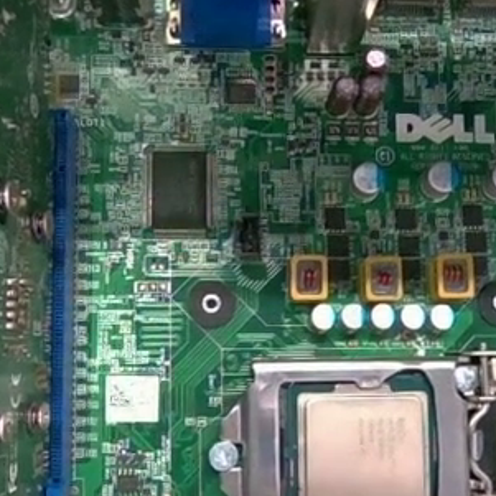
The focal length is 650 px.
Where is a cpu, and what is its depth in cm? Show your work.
Pixel: (366, 462)
Edges: (299, 454), (427, 454)
Apparent span = 427 − 299 = 128 px
Actual span ≈ 3.2 cm
Distance from the camera = focal length × actual span / apparent span = 650 × 3.2 / 128 = 16.2 cm
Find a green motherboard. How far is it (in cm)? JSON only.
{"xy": [282, 124], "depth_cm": 17.1}
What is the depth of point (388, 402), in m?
0.162
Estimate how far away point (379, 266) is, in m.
0.163
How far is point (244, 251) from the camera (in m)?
0.161
